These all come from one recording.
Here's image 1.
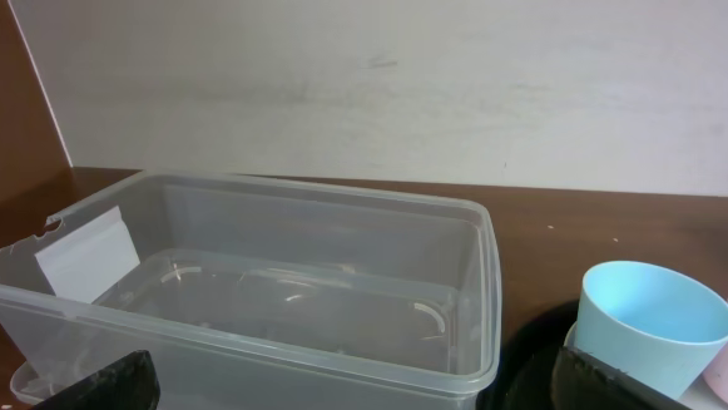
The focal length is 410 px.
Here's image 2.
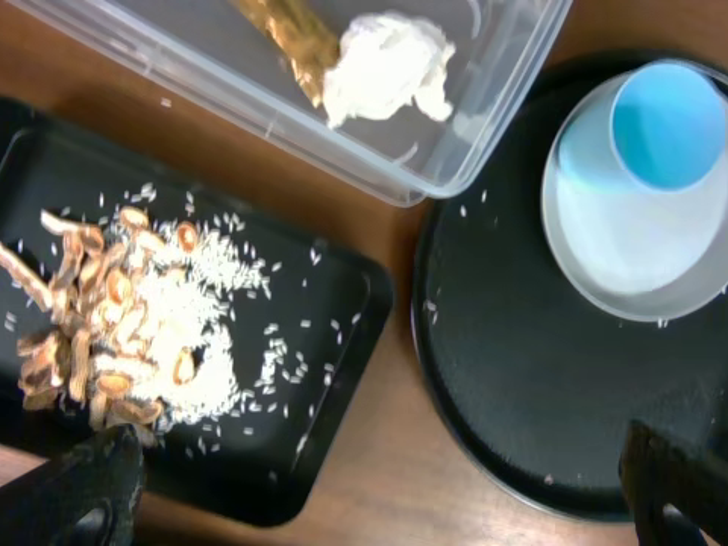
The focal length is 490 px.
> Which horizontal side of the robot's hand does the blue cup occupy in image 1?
Right
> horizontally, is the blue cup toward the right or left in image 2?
Right
